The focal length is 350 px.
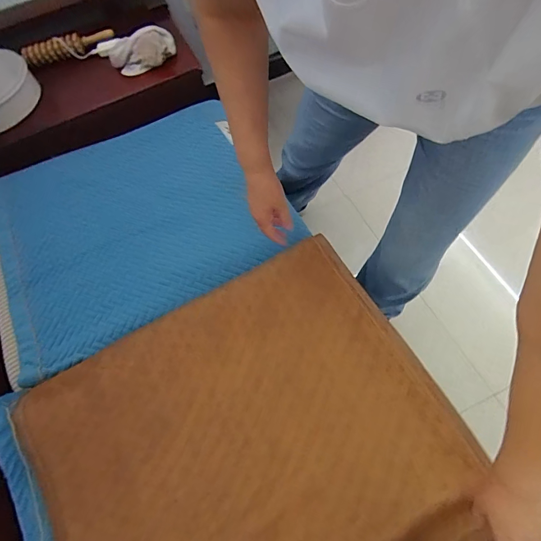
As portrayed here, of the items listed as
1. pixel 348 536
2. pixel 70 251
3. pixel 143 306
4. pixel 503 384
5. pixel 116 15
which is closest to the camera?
pixel 348 536

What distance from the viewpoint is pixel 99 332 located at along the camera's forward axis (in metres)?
0.78

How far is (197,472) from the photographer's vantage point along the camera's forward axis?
0.63 m

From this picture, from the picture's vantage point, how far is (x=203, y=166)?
102.3 centimetres

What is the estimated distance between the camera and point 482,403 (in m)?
1.01

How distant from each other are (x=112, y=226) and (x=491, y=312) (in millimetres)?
1157

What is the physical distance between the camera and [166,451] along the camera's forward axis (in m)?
0.65

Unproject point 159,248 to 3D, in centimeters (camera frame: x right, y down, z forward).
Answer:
(-28.0, -5.6, 89.7)

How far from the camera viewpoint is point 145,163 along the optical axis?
1.07 m

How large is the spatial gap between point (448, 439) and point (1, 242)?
1.13 metres

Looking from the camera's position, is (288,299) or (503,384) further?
(503,384)

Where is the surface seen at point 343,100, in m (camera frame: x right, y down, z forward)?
(0.066, -0.153, 0.320)

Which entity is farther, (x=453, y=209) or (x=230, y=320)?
(x=230, y=320)

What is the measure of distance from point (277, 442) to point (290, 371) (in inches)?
4.92

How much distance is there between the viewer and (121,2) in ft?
3.78

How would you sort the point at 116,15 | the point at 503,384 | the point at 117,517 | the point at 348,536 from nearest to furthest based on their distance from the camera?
1. the point at 348,536
2. the point at 117,517
3. the point at 503,384
4. the point at 116,15

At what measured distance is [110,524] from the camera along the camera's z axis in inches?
23.91

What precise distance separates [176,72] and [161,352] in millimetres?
868

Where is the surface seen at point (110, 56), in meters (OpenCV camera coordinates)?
(-0.479, -0.641, 1.063)

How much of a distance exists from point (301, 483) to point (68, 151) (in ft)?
3.78

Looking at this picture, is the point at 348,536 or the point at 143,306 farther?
the point at 143,306

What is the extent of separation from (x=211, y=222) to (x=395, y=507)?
2.316 feet

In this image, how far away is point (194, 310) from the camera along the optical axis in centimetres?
74.2
